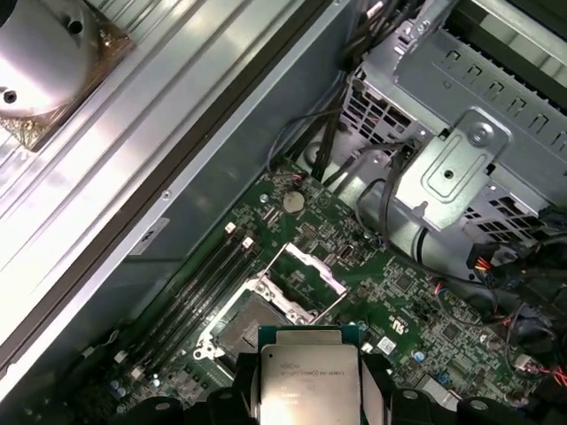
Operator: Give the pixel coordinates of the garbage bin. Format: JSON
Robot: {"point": null}
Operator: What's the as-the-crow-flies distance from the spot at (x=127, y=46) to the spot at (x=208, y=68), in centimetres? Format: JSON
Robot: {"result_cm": 8.8}
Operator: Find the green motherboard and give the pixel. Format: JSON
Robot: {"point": [390, 292]}
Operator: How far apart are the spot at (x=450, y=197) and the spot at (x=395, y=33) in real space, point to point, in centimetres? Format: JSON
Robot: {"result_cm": 12.5}
